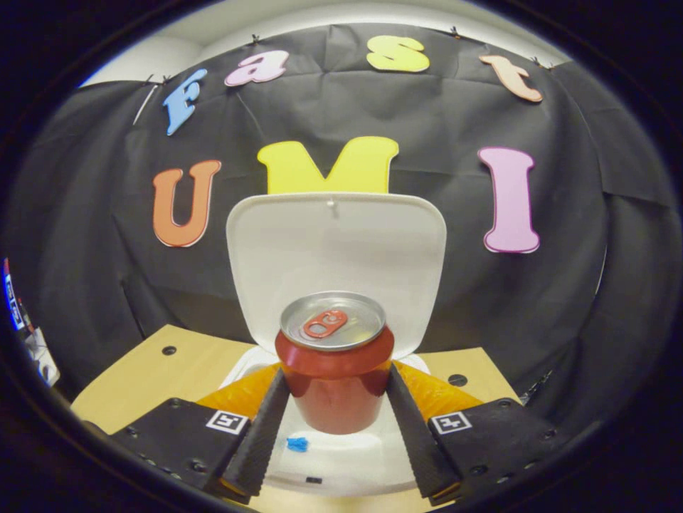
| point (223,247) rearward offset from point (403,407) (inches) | 20 |
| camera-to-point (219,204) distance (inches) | 22 |
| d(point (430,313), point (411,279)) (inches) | 2 |
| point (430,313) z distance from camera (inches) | 8 |
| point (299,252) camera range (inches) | 8 |
